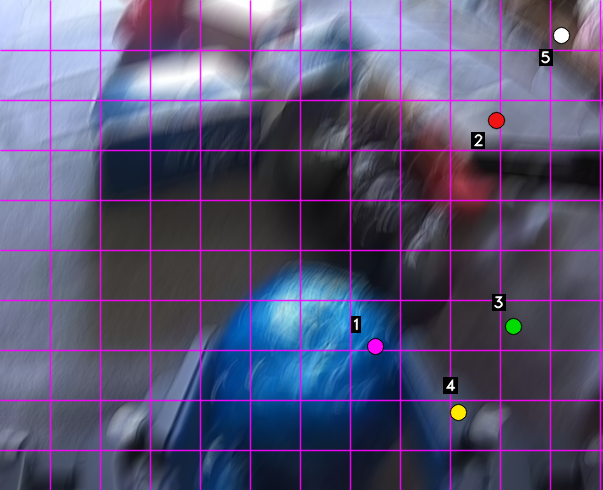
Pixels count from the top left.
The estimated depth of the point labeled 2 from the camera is three hundred fourteen millimetres.
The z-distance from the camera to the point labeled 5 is six hundred eighty-five millimetres.
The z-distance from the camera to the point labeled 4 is eighty-one millimetres.
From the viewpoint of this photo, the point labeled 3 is one hundred ninety-four millimetres away.
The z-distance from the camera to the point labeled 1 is one hundred eleven millimetres.
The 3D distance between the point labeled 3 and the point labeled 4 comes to one hundred thirty-eight millimetres.
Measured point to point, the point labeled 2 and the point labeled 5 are six hundred fifty-seven millimetres apart.
